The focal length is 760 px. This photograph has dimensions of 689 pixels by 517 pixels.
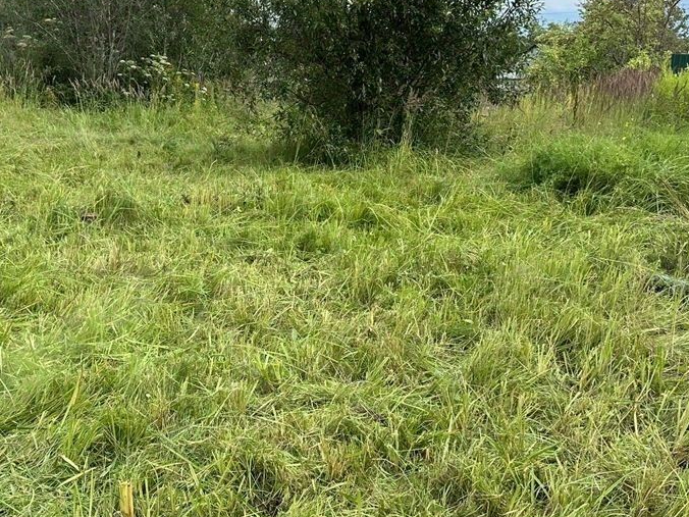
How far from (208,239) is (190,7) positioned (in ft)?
13.2

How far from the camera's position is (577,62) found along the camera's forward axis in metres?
15.3

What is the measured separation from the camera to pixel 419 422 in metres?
2.67

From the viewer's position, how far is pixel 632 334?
3384mm

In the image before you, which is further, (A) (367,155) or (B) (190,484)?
(A) (367,155)

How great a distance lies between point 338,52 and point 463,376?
185 inches

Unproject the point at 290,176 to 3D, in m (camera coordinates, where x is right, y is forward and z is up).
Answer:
(-0.43, 6.03, 0.65)

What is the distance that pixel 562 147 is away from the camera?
622 cm

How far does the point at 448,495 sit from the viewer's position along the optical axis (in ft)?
7.60

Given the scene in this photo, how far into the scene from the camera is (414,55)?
7247 millimetres

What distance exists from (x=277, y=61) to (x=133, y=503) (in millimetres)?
5786

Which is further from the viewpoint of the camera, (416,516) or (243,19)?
(243,19)

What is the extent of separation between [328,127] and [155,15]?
4.76 m

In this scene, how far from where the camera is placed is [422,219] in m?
5.05

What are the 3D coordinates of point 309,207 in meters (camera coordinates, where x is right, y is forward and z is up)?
(-0.25, 5.23, 0.35)

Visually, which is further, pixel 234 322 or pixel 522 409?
pixel 234 322

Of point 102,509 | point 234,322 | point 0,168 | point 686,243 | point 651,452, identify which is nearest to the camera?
point 102,509

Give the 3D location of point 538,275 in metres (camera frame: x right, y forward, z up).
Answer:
(0.96, 4.01, -0.08)

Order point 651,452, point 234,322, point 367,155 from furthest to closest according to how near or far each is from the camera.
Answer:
point 367,155
point 234,322
point 651,452

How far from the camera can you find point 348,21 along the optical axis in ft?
22.3

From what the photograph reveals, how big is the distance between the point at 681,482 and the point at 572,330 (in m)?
1.10

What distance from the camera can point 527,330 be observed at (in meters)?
3.45

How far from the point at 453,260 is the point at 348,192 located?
1.51 m
